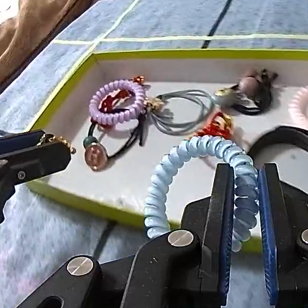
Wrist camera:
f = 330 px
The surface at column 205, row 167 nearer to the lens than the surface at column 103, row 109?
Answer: Yes
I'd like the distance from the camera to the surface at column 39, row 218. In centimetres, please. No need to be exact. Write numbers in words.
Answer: Twenty-five centimetres
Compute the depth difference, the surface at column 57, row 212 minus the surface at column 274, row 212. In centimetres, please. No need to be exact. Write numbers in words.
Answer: Sixteen centimetres
